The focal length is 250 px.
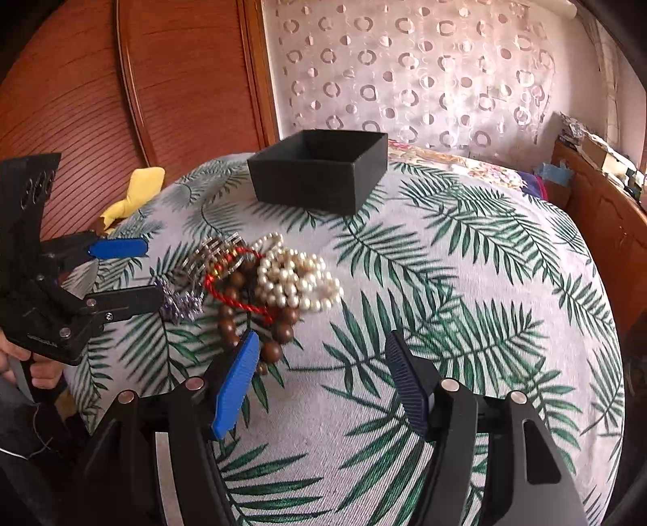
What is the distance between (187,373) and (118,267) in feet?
0.677

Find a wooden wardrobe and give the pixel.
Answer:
(121, 81)

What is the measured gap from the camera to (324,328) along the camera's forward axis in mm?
157

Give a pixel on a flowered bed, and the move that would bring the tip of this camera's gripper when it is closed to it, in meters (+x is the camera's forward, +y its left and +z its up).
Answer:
(464,166), offset (0.893, -0.715, 0.574)

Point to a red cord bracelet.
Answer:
(232, 283)

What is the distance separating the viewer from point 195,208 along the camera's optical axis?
0.305 metres

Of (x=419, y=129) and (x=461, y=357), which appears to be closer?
(x=461, y=357)

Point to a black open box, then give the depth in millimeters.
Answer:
(319, 173), 222 millimeters

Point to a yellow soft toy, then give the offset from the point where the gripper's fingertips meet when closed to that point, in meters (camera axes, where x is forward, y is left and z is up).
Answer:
(133,194), offset (0.373, 0.510, 0.248)

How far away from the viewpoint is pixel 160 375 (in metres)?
0.138

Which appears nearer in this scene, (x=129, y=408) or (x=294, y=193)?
(x=129, y=408)

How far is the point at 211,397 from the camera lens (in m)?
0.070

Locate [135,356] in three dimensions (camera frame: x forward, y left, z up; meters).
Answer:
(0.148, 0.148, -0.066)

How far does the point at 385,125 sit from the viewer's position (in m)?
1.749

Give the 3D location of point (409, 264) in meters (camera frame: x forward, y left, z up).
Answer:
(0.189, -0.068, 0.007)

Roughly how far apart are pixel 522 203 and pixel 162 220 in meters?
0.501

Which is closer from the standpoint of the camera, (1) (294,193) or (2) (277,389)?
(2) (277,389)

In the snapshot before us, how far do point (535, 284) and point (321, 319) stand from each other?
0.607ft

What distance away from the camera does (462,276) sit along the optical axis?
0.174 metres

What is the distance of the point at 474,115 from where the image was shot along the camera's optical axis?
4.452 feet

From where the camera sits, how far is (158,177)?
1.858ft

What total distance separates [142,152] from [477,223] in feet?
3.450
